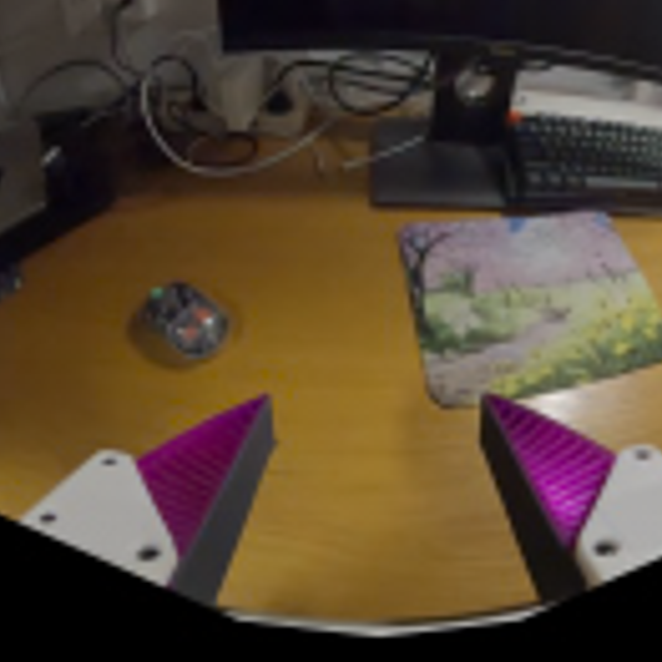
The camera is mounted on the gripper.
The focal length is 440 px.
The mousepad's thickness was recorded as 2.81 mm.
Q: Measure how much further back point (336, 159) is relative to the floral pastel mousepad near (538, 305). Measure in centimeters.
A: Point (336, 159) sits 15.0 cm further back.
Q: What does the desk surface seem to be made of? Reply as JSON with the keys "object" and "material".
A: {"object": "desk surface", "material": "wood or wood-effect laminate"}
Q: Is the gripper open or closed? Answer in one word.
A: Open
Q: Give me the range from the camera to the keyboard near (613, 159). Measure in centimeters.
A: I'd estimate 43.4 cm.
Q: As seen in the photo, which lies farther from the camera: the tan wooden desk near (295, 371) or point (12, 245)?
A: Farther: point (12, 245)
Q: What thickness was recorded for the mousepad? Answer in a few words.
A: 2.81 mm
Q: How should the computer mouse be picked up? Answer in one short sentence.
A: Grip it gently by its sides and avoid pressing the buttons.
